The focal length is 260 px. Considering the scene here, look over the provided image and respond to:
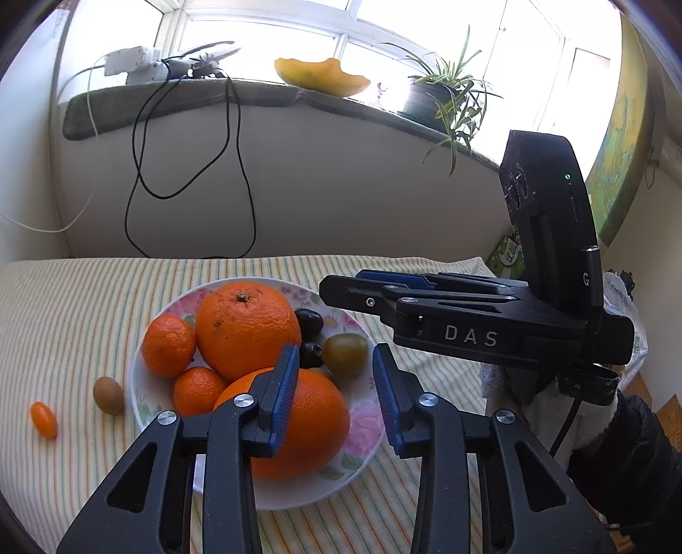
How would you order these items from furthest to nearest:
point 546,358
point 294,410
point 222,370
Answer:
point 222,370 → point 294,410 → point 546,358

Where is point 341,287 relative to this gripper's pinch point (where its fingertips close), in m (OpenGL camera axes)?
(0.003, 0.032, -0.027)

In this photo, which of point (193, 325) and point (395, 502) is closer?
point (395, 502)

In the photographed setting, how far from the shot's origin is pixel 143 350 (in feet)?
0.400

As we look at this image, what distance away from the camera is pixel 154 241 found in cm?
39.3

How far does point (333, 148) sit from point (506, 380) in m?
0.416

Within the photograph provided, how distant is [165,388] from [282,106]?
0.390 meters

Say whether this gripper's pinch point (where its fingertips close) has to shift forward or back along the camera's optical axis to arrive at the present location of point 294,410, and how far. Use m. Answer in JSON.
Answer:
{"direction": "back", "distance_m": 0.022}

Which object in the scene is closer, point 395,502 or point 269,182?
point 395,502

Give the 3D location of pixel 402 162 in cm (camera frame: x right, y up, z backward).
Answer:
(12.9, 23.2, -45.8)

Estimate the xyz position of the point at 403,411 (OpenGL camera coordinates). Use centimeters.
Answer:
(2.1, -4.0, -7.2)

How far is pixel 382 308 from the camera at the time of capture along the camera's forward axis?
0.402 feet

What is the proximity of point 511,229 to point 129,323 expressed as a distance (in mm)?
927

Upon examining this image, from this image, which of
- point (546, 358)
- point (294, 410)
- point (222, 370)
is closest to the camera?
point (546, 358)

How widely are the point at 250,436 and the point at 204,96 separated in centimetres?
41.3

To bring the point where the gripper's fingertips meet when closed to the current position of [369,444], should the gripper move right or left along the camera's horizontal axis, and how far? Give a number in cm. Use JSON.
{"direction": "right", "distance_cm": 2.1}

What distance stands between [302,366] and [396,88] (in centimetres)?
123.9

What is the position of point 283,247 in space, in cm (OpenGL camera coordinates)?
(-10.6, 6.9, -51.3)

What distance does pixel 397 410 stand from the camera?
72 millimetres

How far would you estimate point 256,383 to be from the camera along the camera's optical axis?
0.295 ft

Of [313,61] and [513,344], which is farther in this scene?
[313,61]

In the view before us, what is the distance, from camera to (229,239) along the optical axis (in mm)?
454

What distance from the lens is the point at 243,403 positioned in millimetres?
75

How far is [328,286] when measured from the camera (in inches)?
6.40

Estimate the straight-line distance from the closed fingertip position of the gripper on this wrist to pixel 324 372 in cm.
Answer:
5.5

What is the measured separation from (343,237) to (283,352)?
0.448 meters

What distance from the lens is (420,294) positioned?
11.6 cm
